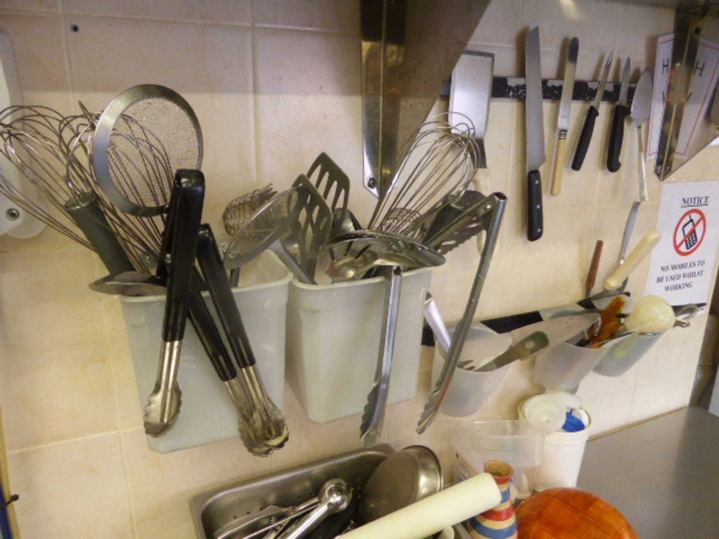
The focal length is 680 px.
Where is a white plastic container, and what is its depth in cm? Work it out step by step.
Location: (195, 362)
Opposite edges: (146, 437), (287, 270)
Span in the image = sqrt((287 - 146)^2 + (437 - 270)^2) = 219 px
Real span: about 25.3 cm
Distance from the camera = focal length * real span / span in the image = 680 * 25.3 / 219 = 78.6 cm
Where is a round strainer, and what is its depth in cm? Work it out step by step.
Location: (145, 147)
Opposite edges: (124, 210), (164, 87)
Span in the image = sqrt((164 - 124)^2 + (210 - 87)^2) = 129 px
Real span: about 13.8 cm
Distance from the camera = focal length * real span / span in the image = 680 * 13.8 / 129 = 72.7 cm
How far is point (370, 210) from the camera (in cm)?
96.6
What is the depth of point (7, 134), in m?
0.736
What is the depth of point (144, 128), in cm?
71.2
